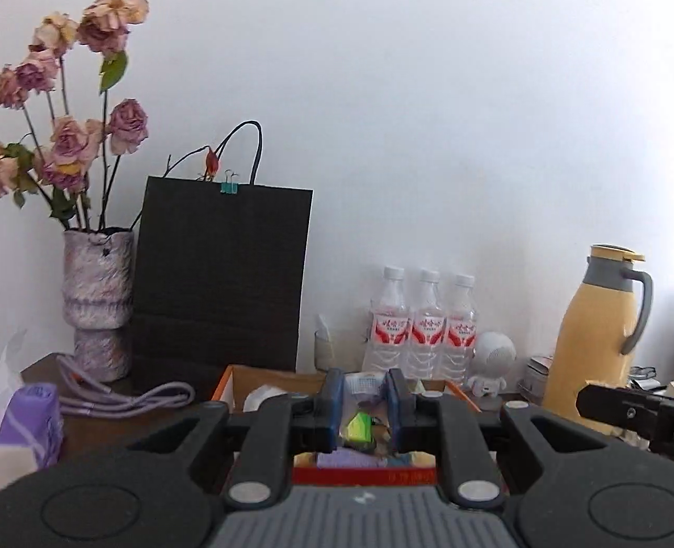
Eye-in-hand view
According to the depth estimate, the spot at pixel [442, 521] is 0.05m from the camera.
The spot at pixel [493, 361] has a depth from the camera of 0.62m.
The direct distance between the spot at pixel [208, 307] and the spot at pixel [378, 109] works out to 0.42m.
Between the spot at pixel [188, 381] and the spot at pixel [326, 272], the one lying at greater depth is the spot at pixel [326, 272].
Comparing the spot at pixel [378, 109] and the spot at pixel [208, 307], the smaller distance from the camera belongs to the spot at pixel [208, 307].
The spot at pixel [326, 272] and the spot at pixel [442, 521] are 0.60m apart.
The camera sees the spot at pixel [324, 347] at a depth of 0.63m.
